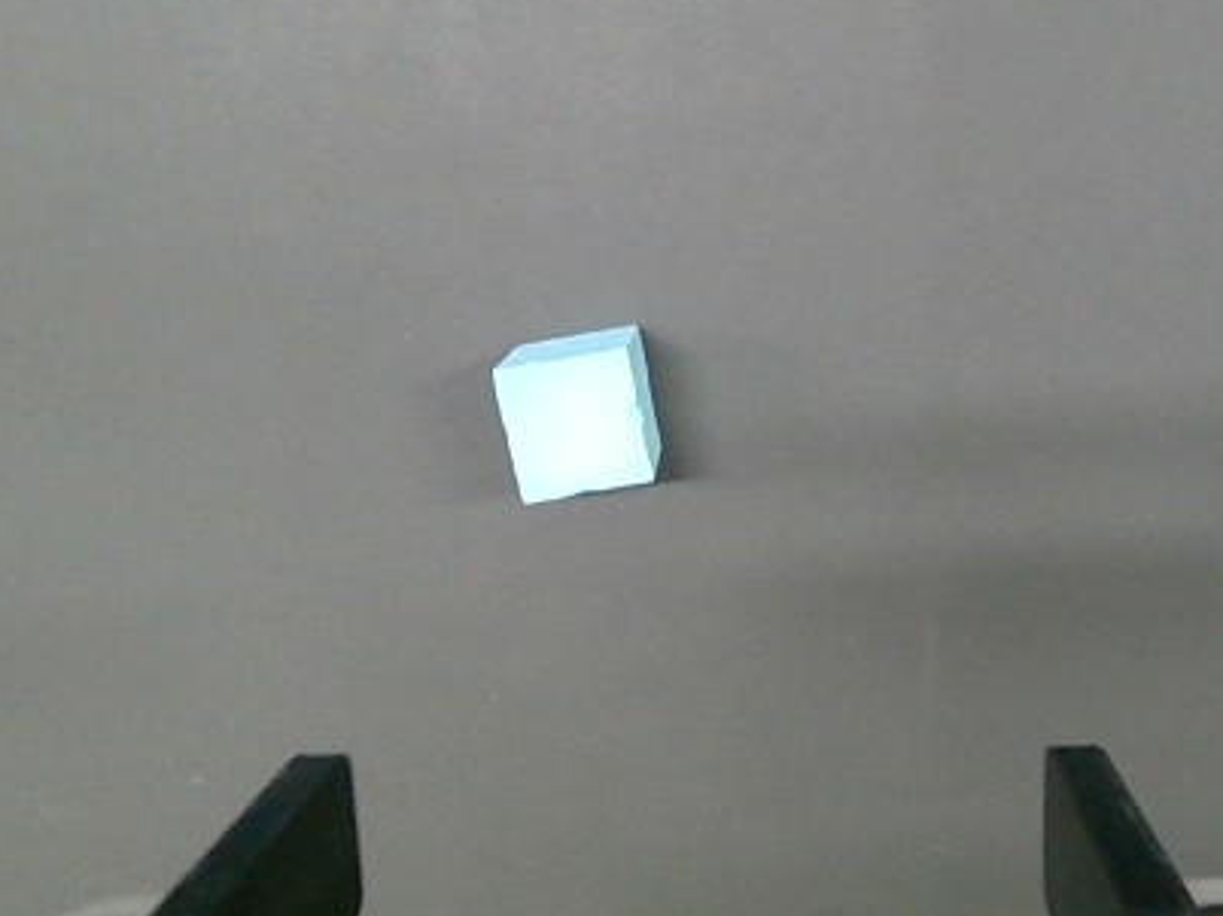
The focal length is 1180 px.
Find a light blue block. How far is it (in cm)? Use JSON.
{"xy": [576, 400], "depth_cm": 50.6}
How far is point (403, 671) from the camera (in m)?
0.596
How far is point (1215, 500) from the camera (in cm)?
58.0
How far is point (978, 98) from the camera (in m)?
0.543
